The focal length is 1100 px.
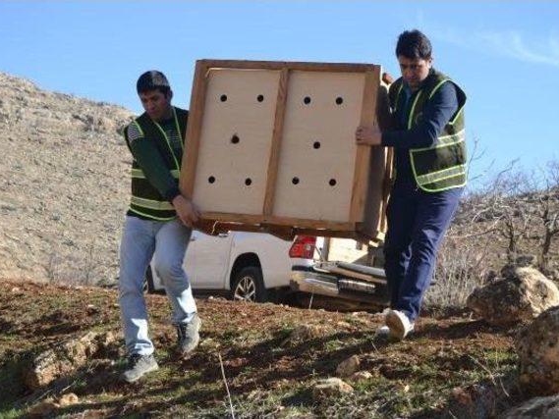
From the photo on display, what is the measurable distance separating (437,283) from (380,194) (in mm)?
5121

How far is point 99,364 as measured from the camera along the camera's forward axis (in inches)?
304

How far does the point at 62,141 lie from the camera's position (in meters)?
41.8

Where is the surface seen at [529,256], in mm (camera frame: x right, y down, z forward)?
(3405, 643, 15047)

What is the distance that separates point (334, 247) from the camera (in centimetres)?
1184

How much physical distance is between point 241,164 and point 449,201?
4.30ft

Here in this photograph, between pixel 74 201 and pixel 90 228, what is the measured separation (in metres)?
2.76

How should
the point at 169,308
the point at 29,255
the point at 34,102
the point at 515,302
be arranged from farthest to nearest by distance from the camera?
1. the point at 34,102
2. the point at 29,255
3. the point at 169,308
4. the point at 515,302

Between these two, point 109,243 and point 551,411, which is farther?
point 109,243

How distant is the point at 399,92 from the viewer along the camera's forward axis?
679 centimetres

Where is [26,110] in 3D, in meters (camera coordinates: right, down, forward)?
(-10.45, -4.09, 45.41)

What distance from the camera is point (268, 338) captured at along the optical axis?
750cm

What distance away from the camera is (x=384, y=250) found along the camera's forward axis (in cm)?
692

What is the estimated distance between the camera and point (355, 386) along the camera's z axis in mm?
6048

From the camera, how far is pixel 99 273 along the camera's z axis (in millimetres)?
25803

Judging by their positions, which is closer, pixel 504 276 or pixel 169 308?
pixel 504 276

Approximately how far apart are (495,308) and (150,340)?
2425 millimetres

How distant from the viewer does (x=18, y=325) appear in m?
9.57

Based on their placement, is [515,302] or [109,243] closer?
[515,302]

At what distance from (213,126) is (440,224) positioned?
1.56 metres

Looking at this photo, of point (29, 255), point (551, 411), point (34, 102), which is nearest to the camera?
point (551, 411)

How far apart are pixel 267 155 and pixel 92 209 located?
27992 millimetres

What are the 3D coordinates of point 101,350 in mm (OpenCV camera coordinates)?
(-1297, 1032, 8036)
